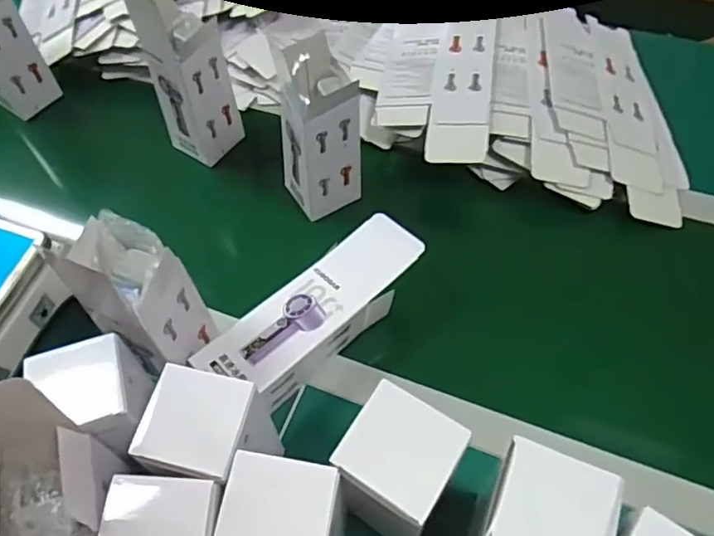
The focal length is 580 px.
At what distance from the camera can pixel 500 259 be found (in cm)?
76.2

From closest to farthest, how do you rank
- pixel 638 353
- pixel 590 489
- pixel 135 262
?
pixel 590 489
pixel 135 262
pixel 638 353

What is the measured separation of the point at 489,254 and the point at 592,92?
234mm

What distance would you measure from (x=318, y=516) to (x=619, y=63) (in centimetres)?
70.4

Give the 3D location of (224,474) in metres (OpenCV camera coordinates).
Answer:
(-0.089, 0.138, 0.385)

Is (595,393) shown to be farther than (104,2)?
No

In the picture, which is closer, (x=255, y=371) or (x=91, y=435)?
(x=91, y=435)

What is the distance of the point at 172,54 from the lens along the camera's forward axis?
61.8 centimetres

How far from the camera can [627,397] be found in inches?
28.33

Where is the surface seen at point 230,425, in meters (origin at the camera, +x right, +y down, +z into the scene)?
(-0.088, 0.109, 0.402)

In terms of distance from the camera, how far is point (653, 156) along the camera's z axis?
735 mm

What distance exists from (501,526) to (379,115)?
0.51 meters

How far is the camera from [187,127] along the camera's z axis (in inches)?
27.96

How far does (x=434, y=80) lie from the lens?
74.0 cm

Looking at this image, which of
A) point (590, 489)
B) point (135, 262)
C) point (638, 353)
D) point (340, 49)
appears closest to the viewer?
point (590, 489)

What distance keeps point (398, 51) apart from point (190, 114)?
29.2 cm

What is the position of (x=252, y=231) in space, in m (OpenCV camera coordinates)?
(-0.179, -0.062, 0.992)

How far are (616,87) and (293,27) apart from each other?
0.43 meters

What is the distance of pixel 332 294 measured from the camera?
568 mm

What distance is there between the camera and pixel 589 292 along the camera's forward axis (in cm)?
73.2

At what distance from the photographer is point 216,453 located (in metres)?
0.39

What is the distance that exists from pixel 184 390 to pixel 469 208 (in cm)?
45.8

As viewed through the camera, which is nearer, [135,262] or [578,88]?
[135,262]
